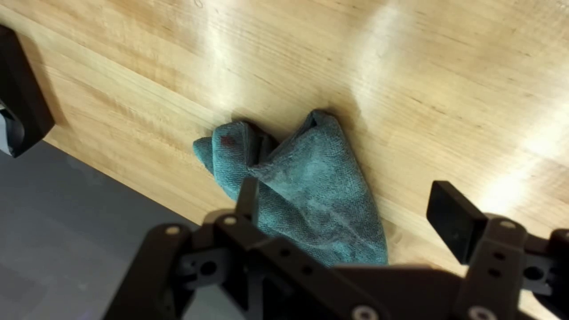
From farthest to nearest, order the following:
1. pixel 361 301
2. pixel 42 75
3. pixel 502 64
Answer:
1. pixel 42 75
2. pixel 502 64
3. pixel 361 301

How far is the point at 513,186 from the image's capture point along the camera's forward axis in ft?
0.801

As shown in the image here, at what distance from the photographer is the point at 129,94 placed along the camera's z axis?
1.138 feet

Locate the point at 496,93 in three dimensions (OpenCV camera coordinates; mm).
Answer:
(134, -42, 206)

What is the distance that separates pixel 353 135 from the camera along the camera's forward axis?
27.0 cm

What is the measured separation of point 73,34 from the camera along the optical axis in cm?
31.6

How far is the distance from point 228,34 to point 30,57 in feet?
0.903

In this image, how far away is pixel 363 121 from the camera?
0.845ft

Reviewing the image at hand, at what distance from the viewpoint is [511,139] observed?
0.222m

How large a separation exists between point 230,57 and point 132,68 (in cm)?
11.8

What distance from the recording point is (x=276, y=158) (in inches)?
10.96

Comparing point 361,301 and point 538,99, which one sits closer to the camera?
point 361,301

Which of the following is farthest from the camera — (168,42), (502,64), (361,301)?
(168,42)

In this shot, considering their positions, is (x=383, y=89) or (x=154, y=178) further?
(x=154, y=178)

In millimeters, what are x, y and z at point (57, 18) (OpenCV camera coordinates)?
(-218, -135, 312)

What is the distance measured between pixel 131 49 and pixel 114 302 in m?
0.283

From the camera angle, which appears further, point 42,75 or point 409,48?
point 42,75

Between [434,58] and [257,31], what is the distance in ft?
0.409

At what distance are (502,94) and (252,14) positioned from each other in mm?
175

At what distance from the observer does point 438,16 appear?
191 mm

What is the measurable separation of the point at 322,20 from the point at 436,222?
14.6 centimetres

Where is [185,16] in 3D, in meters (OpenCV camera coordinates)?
(-0.079, -0.114, 0.259)

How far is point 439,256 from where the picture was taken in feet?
1.070
